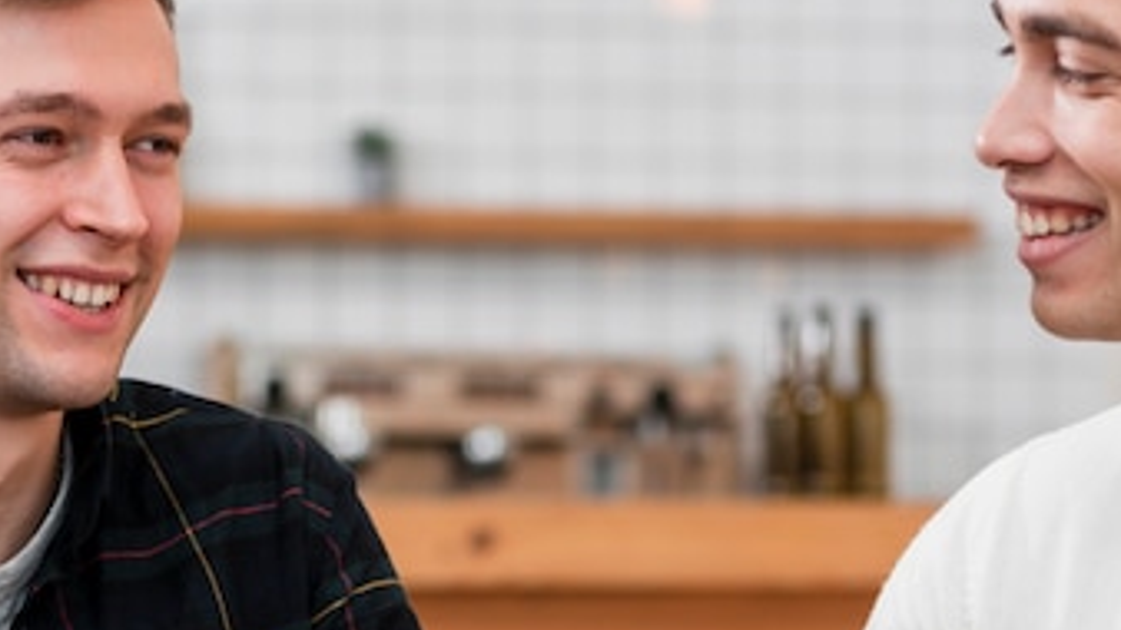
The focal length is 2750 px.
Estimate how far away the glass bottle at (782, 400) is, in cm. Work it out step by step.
Edge pixels: (783, 309), (782, 493)
Physical size ≈ 30.3 cm
Apparent size = √((783 - 782)² + (493 - 309)²) = 184 px
Distance from the camera = focal length × physical size / apparent size = 2750 × 30.3 / 184 = 452.9 cm
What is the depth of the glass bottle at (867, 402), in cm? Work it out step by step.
Edge pixels: (869, 308), (869, 498)
Physical size ≈ 31.1 cm
Apparent size = 498 - 308 = 190 px
Distance from the camera = focal length × physical size / apparent size = 2750 × 31.1 / 190 = 450.1 cm
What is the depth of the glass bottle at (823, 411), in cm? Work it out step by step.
Edge pixels: (824, 303), (823, 496)
Physical size ≈ 31.4 cm
Apparent size = √((824 - 823)² + (496 - 303)²) = 193 px
Distance from the camera = focal length × physical size / apparent size = 2750 × 31.4 / 193 = 447.4 cm
